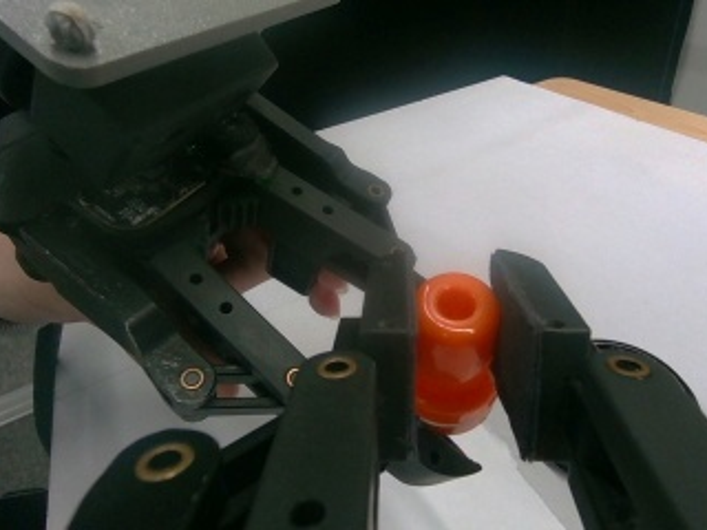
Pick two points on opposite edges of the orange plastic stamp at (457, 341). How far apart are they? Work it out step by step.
Real size ≈ 3.3 cm
Opposite edges: (455, 434), (459, 275)
Size in pixels = √((459 - 455)² + (434 - 275)²) = 159 px
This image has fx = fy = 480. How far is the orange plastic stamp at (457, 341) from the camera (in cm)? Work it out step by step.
Depth = focal length × real size / size in pixels = 480 × 3.3 / 159 = 10.0 cm
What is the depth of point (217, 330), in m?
0.107
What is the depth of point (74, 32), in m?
0.063
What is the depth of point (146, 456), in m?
0.057
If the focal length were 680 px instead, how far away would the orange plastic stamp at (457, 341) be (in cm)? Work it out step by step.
Depth = focal length × real size / size in pixels = 680 × 3.3 / 159 = 14.1 cm
